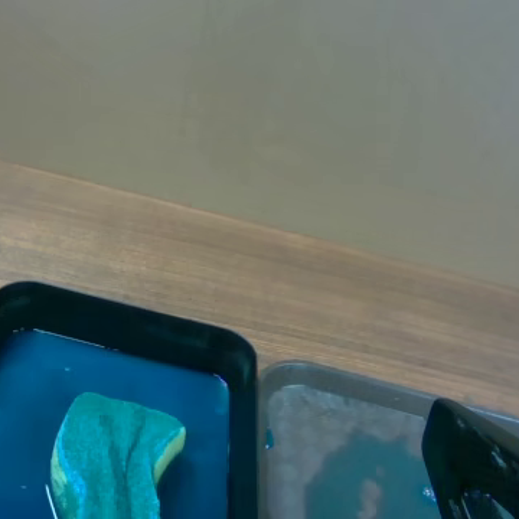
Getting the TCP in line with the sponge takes 3.9 centimeters left and 12.8 centimeters down.
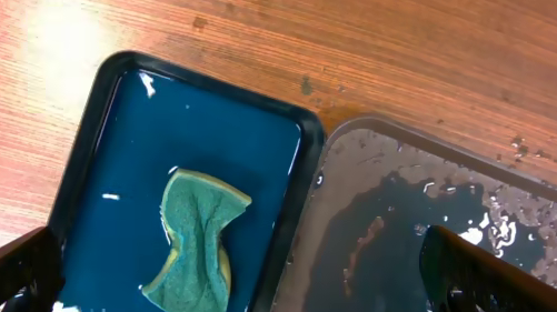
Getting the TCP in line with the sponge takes 4.3 centimeters left and 18.1 centimeters down.
